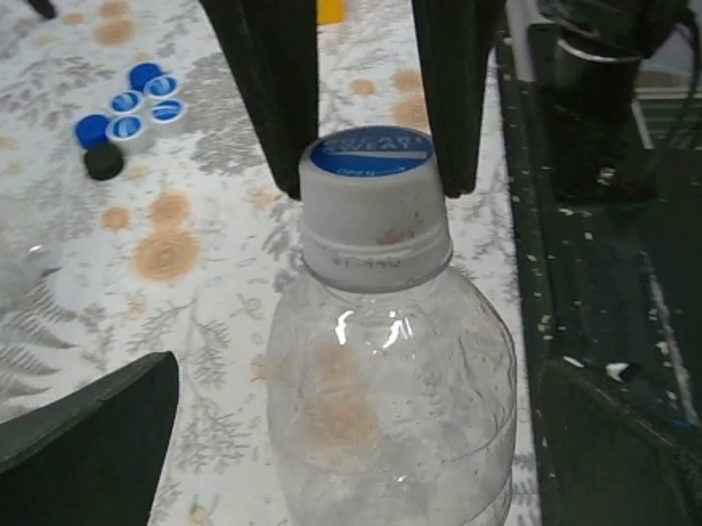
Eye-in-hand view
the surface at (x=659, y=327) → the surface at (x=474, y=113) length: 31.5 cm
the surface at (x=659, y=327) distance from viewpoint: 37.1 cm
distance between the surface at (x=519, y=435) and the surface at (x=378, y=380): 23.5 cm
the surface at (x=605, y=62) distance from viewpoint: 42.8 cm
which nearer the surface at (x=519, y=435) vs the surface at (x=83, y=474): the surface at (x=83, y=474)
the surface at (x=201, y=435) depth (from camera): 35.0 cm
3D distance between the surface at (x=201, y=435) and the surface at (x=605, y=62): 35.7 cm
depth reading for the surface at (x=474, y=113): 11.1 cm
